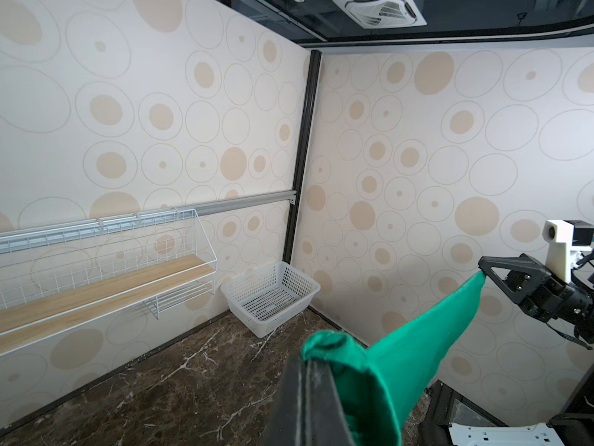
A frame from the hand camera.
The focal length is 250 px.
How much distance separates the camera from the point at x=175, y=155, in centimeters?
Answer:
Its depth is about 68.7 cm.
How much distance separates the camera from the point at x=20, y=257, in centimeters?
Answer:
Its depth is about 52.7 cm.
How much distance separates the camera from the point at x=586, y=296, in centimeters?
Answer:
Its depth is about 37.0 cm.
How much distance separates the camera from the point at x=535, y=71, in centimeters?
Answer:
Its depth is about 56.6 cm.
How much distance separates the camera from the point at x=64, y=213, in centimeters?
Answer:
Its depth is about 55.7 cm.
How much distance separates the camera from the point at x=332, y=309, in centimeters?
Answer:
Its depth is about 111.0 cm.
